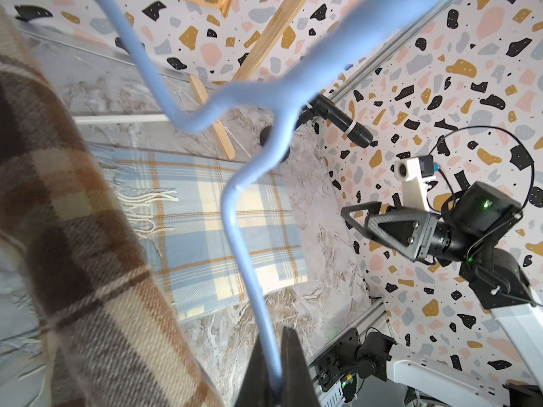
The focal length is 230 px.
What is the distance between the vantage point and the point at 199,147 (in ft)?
1.784

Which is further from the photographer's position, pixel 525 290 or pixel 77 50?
pixel 77 50

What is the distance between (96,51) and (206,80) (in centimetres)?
24.4

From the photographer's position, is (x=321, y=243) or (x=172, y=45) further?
(x=321, y=243)

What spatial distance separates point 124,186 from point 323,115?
0.455 metres

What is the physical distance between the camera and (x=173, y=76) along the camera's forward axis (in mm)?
571

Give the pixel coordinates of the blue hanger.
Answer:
(244, 260)

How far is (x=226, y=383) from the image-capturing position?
0.412 metres

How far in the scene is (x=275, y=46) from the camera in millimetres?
626

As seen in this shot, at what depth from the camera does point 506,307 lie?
0.316 metres

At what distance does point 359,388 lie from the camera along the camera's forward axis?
0.588 metres

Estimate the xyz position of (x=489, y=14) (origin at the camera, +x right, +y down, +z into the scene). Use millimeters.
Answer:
(556, -449, 578)

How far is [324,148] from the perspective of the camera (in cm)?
94.7

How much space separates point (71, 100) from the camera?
0.416 metres

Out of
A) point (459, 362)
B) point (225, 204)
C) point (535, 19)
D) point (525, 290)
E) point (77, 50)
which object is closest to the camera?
point (225, 204)

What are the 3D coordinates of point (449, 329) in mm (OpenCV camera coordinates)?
(549, 364, 670)

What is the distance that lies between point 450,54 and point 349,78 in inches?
11.54

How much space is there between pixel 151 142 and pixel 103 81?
0.134 metres
